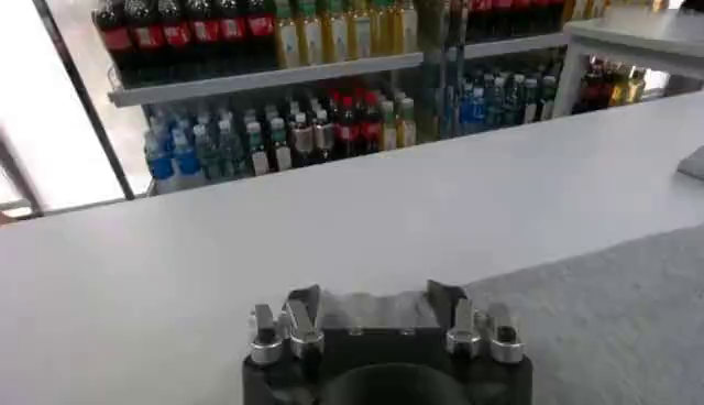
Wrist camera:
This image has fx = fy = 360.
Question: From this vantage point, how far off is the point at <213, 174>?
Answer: 113.5 centimetres

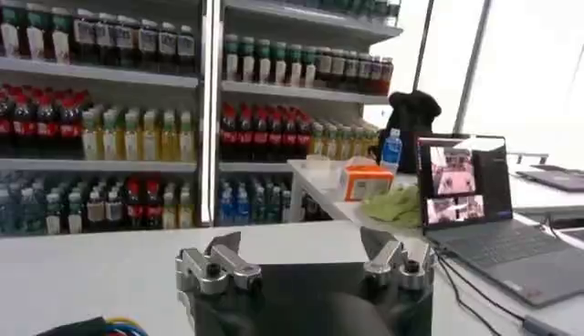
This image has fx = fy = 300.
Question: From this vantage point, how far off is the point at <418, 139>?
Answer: 74.1 centimetres

